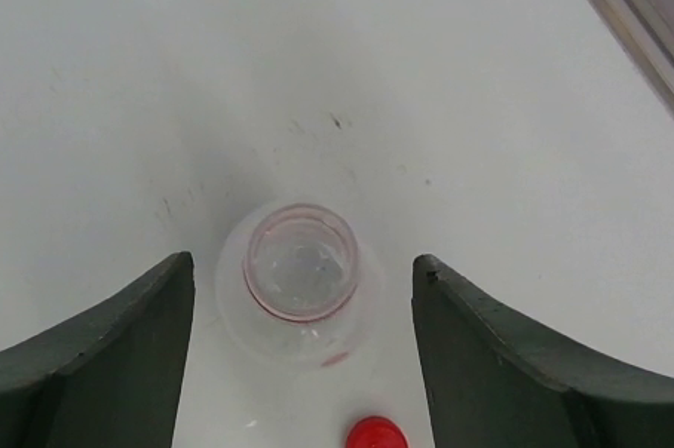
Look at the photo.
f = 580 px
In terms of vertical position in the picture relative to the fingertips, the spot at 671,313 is further down.
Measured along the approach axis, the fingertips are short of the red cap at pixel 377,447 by 0.006 m.
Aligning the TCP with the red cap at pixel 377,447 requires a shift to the right.
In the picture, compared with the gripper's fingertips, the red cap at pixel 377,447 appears lower.
